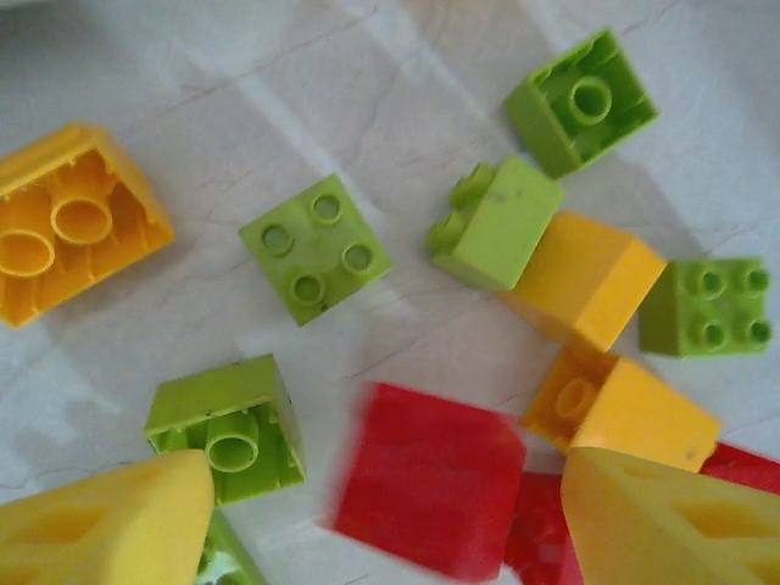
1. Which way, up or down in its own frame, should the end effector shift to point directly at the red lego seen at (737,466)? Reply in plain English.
In gripper coordinates, the vertical direction toward the red lego seen at (737,466) is down.
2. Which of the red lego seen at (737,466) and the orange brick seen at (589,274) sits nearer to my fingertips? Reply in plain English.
Should be the orange brick.
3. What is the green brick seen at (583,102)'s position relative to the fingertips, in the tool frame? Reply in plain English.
That's 2.4 in to the right, 2.4 in up and 3.5 in forward.
